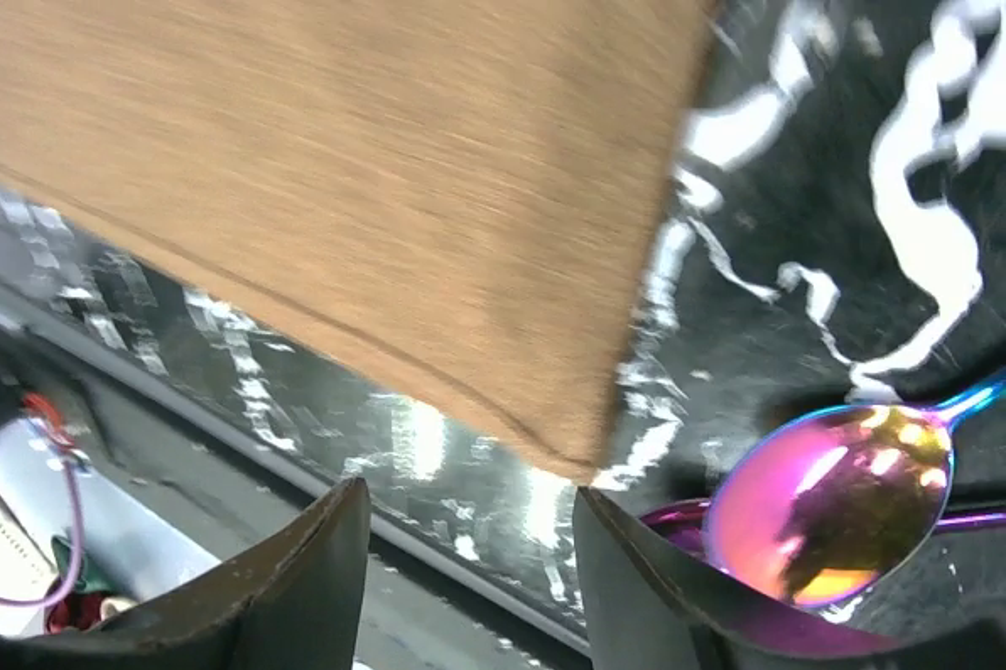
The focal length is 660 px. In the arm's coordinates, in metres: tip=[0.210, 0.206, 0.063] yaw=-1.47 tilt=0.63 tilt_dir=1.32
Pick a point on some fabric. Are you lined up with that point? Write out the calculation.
Fabric: pixel (419, 184)
Where the gripper would land, going straight down: (572, 386)
Gap right in the image ≈ -0.047 m
Gap up in the image ≈ 0.048 m
Image right, in the arm's axes = (cos(yaw), sin(yaw)) = (cos(-1.47), sin(-1.47)) = (0.101, -0.995)
Image up, in the arm's axes = (-sin(yaw), cos(yaw)) = (0.995, 0.101)
Move = gap right × image right + gap up × image up = -0.047 × (0.101, -0.995) + 0.048 × (0.995, 0.101) = (0.043, 0.052) m
New position = tip + move = (0.210, 0.206) + (0.043, 0.052) = (0.253, 0.258) m
Length of the move = √(0.043² + 0.052²) = 0.067 m
Lined up (within 0.02 m)? 0.067 ≥ 0.02, so no
